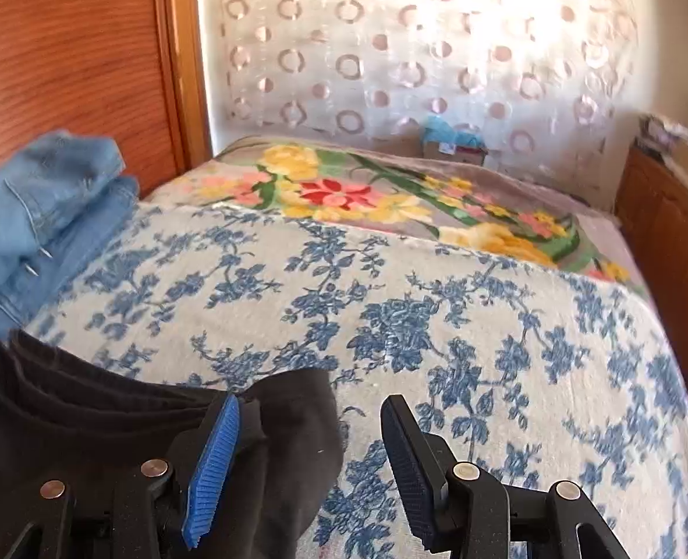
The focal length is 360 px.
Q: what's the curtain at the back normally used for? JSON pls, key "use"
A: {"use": "covering a window to block light and give privacy"}
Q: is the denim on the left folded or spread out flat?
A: The denim is folded in a pile.
Q: Work out how far pixel (290, 196) is from the camera's viewpoint.
A: 970 mm.
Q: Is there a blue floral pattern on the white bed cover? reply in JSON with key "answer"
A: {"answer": "yes"}
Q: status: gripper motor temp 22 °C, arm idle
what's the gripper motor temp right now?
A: The gripper motor temperature is 22 °C.
Q: Which of pixel (279, 148) and pixel (362, 388) is at the front, depth-wise?
A: Pixel (362, 388).
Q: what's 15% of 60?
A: It's 9
Q: From where this photo was taken, how far away is the flowered blanket at pixel (377, 201)?
A: 976 mm.
Q: Compared with pixel (120, 135), is pixel (583, 100) closer to the camera?
A: No.
